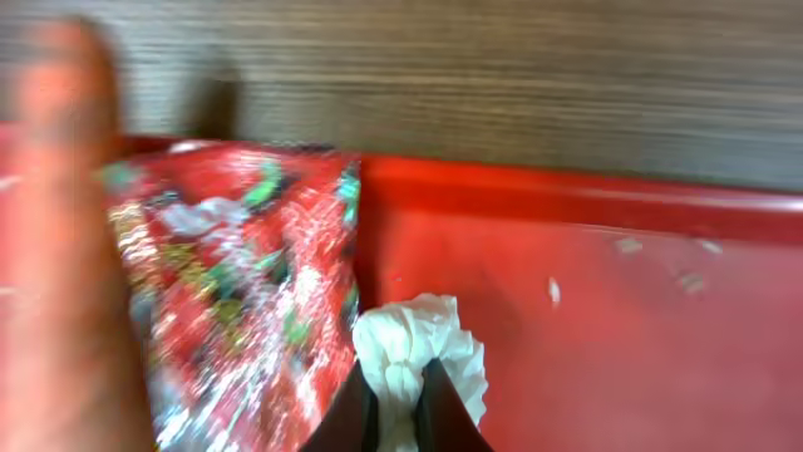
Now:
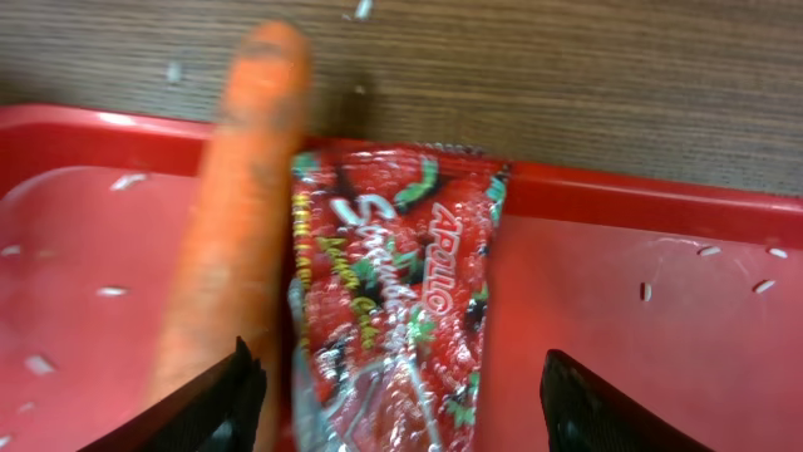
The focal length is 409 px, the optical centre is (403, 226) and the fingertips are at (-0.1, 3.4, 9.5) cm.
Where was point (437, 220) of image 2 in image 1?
[289, 221]
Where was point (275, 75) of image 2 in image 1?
[65, 82]
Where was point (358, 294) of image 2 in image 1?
[216, 301]
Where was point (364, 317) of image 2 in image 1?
[225, 324]
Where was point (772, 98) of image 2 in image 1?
[702, 64]
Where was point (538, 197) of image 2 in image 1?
[410, 191]
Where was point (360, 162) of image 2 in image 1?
[193, 165]
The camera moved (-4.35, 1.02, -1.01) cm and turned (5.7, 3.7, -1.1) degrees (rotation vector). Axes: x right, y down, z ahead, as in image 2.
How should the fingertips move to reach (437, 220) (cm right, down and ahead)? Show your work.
Match in image 1: (289, 221)
Lens distortion: small
Without the rotation = (289, 221) rotated by (-5.7, -3.7, 1.1) degrees = (259, 260)
Parallax in x = 259 - 437 = -178 px
Pixels from centre = 259 - 403 = -144 px
Depth = (focal length * move right - pixels from centre * move ahead) / parallax = (409 * (-4.35) - (-144) * (-1.01)) / (-178) = (-1779.15 - 145.44) / (-178) = -1924.59 / (-178) = 10.8 cm
Right of the camera = (x - centre x) * depth / focal length = (437 - 403) * 10.8 / 409 = 0.9 cm
Down from the camera = (y - centre y) * depth / focal length = (220 - 226) * 10.8 / 409 = -0.2 cm
From the fingertips = (right, down, depth) - fingertips = (0.9, -0.2, 10.8) - (-0.1, 3.4, 9.5) = (1.0, -3.6, 1.3) cm
Would the fingertips close on that exact spot? no
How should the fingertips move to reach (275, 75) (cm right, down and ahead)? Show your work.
Match in image 1: (65, 82)
Lens distortion: small
Without the rotation = (65, 82) rotated by (-5.7, -3.7, 1.1) degrees = (32, 113)
Parallax in x = 32 - 275 = -243 px
Pixels from centre = 32 - 403 = -371 px
Depth = (focal length * move right - pixels from centre * move ahead) / parallax = (409 * (-4.35) - (-371) * (-1.01)) / (-243) = (-1779.15 - 374.71) / (-243) = -2153.86 / (-243) = 8.9 cm
Right of the camera = (x - centre x) * depth / focal length = (275 - 403) * 8.9 / 409 = -2.8 cm
Down from the camera = (y - centre y) * depth / focal length = (75 - 226) * 8.9 / 409 = -3.3 cm
From the fingertips = (right, down, depth) - fingertips = (-2.8, -3.3, 8.9) - (-0.1, 3.4, 9.5) = (-2.7, -6.7, -0.6) cm
Would the fingertips close on that exact spot? no
